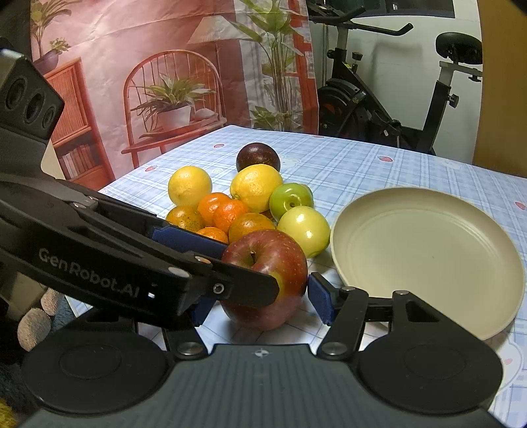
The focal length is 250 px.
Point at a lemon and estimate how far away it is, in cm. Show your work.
Location: (189, 183)
Edge pixels: (173, 202), (203, 170)
Size in the image = sqrt((203 - 173)**2 + (202 - 170)**2) = 44 px
Physical size ~ 5.5 cm
Distance = focal length * physical size / size in the image = 250 * 5.5 / 44 = 31.2 cm
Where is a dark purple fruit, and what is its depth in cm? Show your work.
Location: (255, 153)
Edge pixels: (236, 157), (278, 157)
Size in the image = 278 - 236 = 42 px
Physical size ~ 5.5 cm
Distance = focal length * physical size / size in the image = 250 * 5.5 / 42 = 32.7 cm
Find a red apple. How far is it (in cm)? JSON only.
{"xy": [269, 252], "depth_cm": 13.4}
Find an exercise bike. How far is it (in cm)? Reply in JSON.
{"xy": [350, 112], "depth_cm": 106.8}
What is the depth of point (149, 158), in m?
0.917
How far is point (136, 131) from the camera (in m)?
0.837
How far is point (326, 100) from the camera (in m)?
1.211
